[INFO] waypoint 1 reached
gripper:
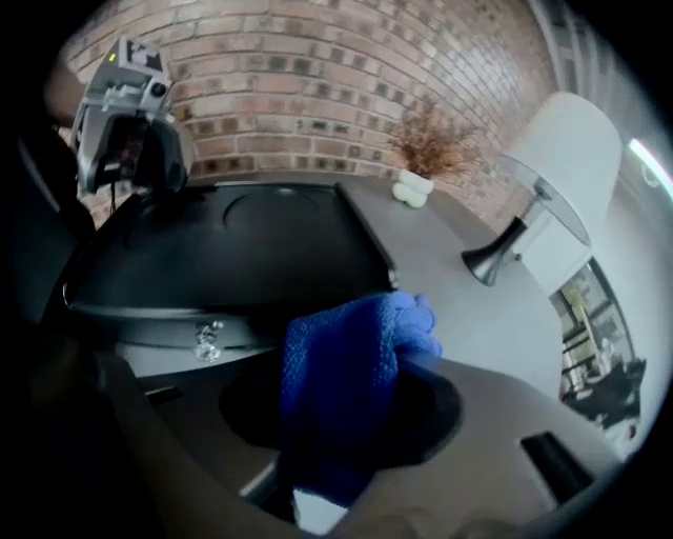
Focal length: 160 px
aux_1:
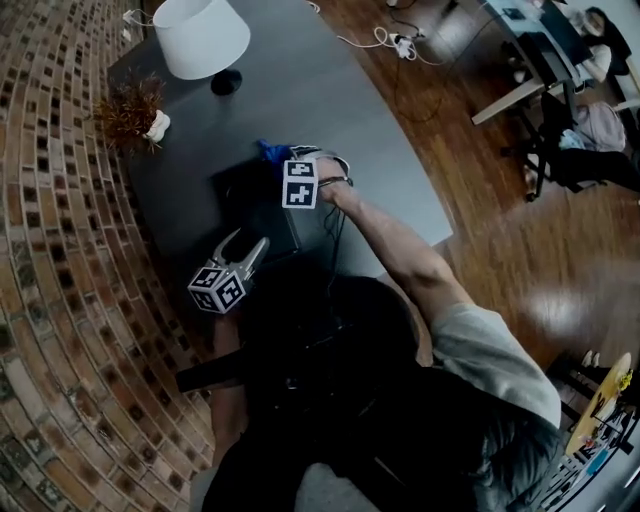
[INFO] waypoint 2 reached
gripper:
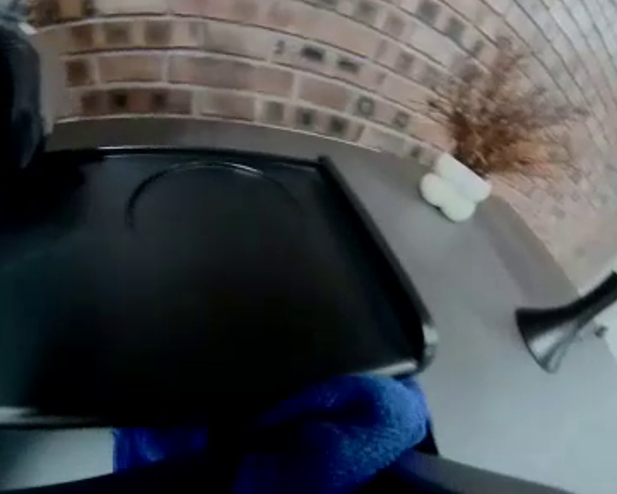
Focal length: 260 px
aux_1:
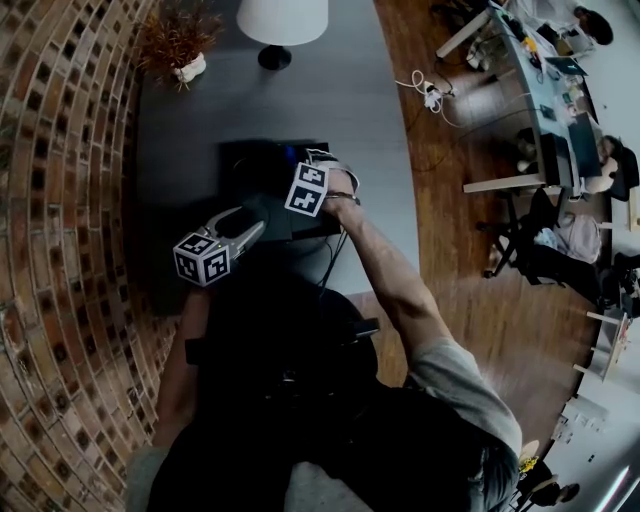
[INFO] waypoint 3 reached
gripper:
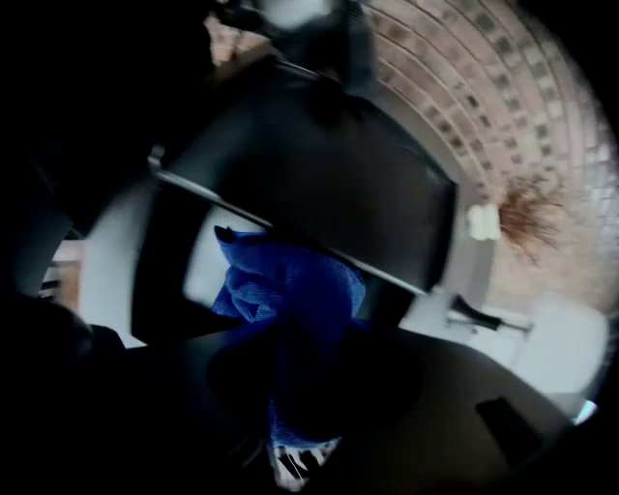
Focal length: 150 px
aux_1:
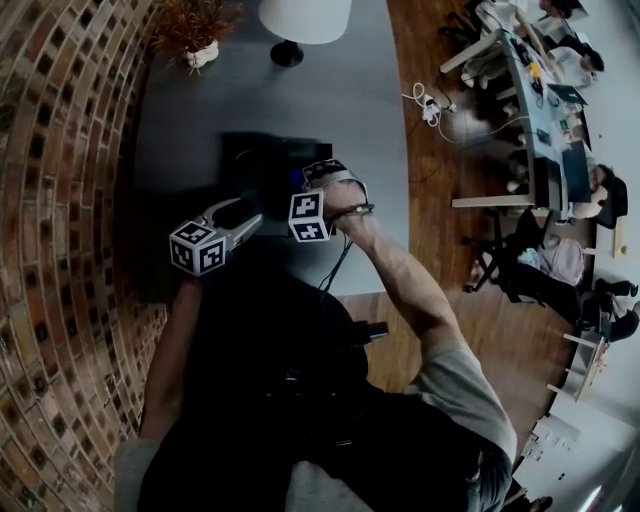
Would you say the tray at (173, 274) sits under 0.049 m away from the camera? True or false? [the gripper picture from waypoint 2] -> false
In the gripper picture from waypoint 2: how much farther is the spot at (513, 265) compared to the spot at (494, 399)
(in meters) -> 0.217
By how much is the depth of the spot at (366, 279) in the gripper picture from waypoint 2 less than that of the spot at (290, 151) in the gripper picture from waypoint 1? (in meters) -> 0.328
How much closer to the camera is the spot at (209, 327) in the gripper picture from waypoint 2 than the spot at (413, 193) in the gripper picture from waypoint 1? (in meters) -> 0.288
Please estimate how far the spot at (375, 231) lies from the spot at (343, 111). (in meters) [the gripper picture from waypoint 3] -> 0.104
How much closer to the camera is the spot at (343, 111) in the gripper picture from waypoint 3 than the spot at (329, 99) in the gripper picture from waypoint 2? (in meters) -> 0.442
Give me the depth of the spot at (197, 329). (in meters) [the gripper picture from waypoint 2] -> 0.074
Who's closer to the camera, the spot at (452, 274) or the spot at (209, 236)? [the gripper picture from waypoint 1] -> spot at (209, 236)
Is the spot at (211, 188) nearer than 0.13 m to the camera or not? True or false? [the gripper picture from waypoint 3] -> true
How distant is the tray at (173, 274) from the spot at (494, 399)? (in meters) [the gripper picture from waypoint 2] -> 0.272
